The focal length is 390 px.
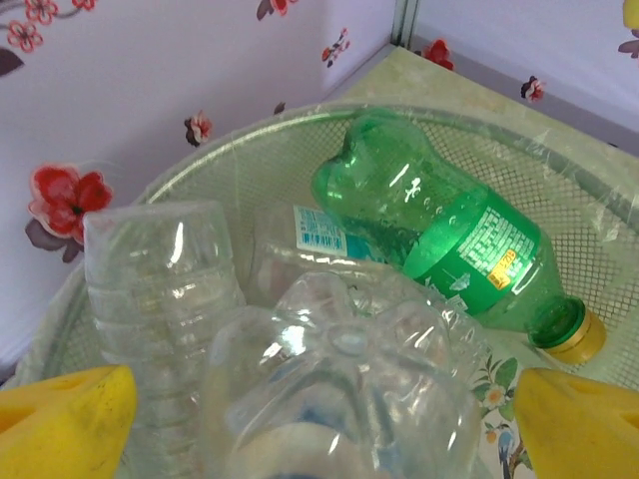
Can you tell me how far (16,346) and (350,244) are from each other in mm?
411

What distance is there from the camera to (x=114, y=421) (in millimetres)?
85

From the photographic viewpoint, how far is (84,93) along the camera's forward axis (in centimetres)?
32.8

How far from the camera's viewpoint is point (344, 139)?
0.20m

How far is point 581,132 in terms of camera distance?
575 mm

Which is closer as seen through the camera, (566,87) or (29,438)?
(29,438)

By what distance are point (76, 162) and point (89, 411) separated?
0.35 m

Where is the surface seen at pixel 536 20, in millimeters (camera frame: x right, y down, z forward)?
(319, -321, 570)

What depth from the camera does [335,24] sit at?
555 mm

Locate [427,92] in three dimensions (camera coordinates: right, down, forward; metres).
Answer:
(0.172, -0.233, 0.620)

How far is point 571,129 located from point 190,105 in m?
0.54

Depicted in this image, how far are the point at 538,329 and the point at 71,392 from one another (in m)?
0.18

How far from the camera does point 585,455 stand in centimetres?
6.9

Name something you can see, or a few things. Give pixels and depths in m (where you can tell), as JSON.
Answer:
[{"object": "clear bottle", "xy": [339, 389]}, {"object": "green bottle", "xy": [439, 225], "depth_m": 0.174}]

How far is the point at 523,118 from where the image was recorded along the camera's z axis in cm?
59.0

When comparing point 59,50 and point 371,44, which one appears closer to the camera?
point 59,50

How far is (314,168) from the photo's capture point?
0.689 feet
